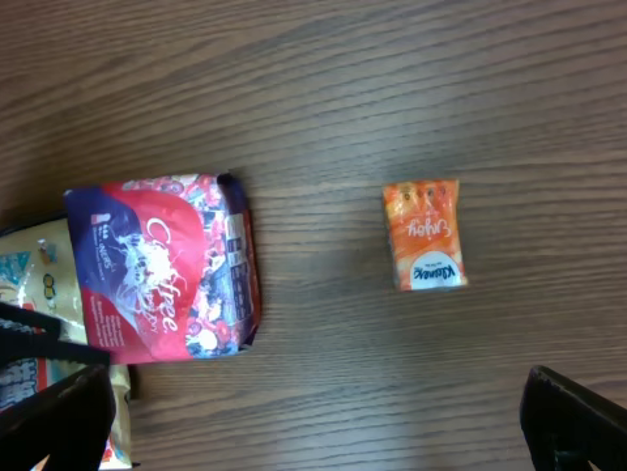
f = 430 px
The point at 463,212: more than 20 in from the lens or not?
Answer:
no
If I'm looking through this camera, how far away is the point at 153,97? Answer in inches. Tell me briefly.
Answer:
I'd say 13.2 in.
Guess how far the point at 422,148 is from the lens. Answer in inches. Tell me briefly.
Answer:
The depth is 12.2 in.
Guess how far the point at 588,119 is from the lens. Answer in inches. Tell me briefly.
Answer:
Roughly 11.5 in from the viewpoint.
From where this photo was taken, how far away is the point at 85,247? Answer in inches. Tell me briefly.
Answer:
11.6 in from the camera.
